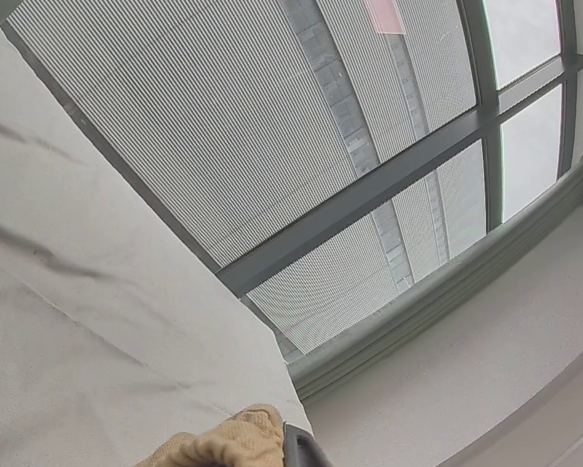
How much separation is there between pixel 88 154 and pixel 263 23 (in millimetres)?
744

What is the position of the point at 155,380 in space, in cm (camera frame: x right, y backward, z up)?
(-23.7, -50.2, -25.6)

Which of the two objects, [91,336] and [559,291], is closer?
[91,336]

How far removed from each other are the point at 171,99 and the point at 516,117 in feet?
6.058

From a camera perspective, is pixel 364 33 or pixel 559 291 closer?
pixel 364 33

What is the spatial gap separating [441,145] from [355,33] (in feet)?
2.231

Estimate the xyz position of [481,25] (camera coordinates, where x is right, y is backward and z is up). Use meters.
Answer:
(0.929, -1.313, 1.016)

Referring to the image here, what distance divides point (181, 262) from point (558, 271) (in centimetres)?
244.9

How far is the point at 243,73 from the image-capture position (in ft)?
3.658

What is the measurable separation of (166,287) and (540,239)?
2586 millimetres

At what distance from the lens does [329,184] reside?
1.518 m

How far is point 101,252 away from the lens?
23.03 inches

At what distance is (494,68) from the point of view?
1.457 metres

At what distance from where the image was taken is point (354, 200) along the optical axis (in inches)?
59.06

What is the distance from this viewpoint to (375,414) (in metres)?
1.825

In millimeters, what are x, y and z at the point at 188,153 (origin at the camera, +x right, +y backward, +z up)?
(-385, -1183, 309)

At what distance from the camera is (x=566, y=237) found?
206.2cm

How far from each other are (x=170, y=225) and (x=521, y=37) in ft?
6.898

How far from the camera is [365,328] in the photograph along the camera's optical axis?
1829 mm

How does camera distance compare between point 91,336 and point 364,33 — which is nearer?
point 91,336

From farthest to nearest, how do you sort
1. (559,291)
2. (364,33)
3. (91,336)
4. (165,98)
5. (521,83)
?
1. (559,291)
2. (521,83)
3. (364,33)
4. (165,98)
5. (91,336)

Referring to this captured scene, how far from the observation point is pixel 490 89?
1518 millimetres

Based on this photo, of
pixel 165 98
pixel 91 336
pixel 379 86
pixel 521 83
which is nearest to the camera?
pixel 91 336
